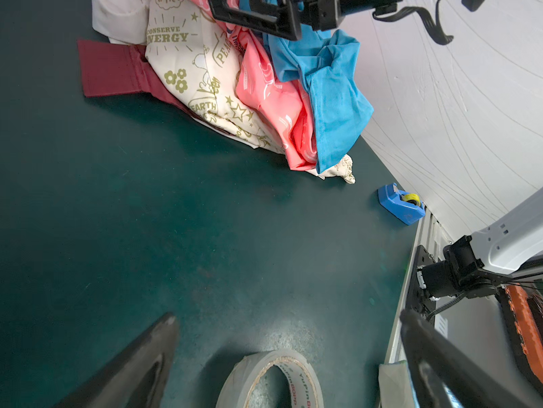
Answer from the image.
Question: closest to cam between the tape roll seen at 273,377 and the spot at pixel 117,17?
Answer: The tape roll seen at 273,377.

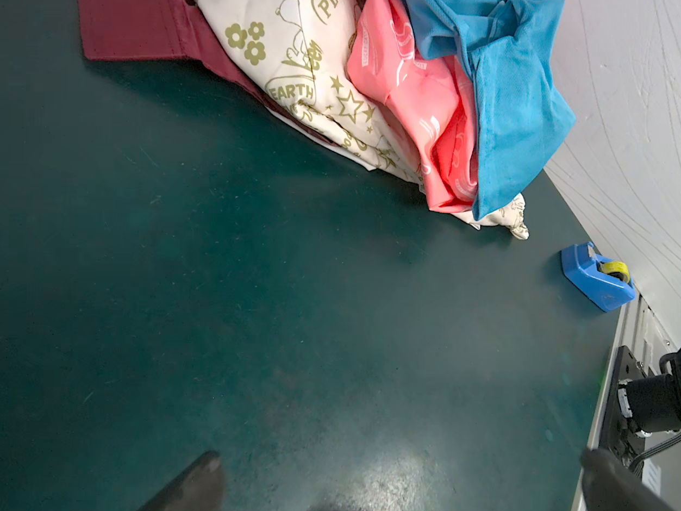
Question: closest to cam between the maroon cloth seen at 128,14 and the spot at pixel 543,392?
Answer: The maroon cloth seen at 128,14.

